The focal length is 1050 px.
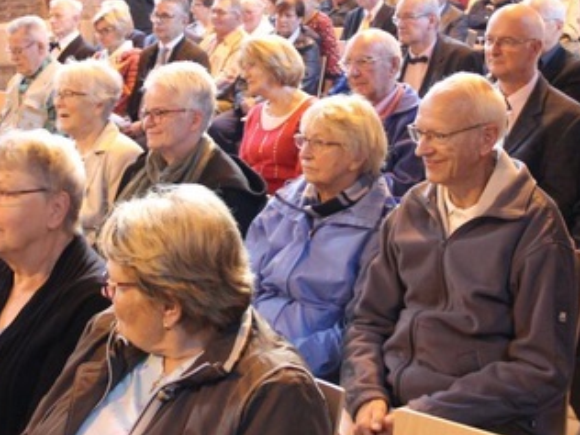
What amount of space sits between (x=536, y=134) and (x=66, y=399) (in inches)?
93.9

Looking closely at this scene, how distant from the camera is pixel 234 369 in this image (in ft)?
6.75

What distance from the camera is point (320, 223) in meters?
3.28

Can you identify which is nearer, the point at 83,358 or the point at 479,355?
the point at 83,358

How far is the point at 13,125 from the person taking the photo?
6081mm

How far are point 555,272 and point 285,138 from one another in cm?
204

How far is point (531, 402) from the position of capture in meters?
2.75

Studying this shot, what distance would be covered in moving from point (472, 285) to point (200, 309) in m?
0.97

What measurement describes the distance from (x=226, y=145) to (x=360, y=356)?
9.13 feet

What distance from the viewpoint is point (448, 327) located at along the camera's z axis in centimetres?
287

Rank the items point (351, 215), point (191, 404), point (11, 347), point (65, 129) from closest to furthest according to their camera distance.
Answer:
point (191, 404) < point (11, 347) < point (351, 215) < point (65, 129)

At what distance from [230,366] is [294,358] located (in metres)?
0.13

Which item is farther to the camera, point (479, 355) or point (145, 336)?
point (479, 355)

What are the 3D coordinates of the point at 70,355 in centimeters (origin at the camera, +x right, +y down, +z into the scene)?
(-55, 34, 258)

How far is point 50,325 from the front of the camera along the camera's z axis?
264 centimetres

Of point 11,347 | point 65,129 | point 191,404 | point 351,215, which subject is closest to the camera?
point 191,404

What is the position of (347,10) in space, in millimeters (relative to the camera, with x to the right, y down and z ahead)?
(599, -2162, 10926)

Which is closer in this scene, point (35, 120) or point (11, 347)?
point (11, 347)

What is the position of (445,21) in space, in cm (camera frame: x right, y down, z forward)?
(138, -176, 944)

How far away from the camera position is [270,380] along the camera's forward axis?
1999mm

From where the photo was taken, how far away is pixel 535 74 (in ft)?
13.9

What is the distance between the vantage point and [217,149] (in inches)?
159

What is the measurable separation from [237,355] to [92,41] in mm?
12307
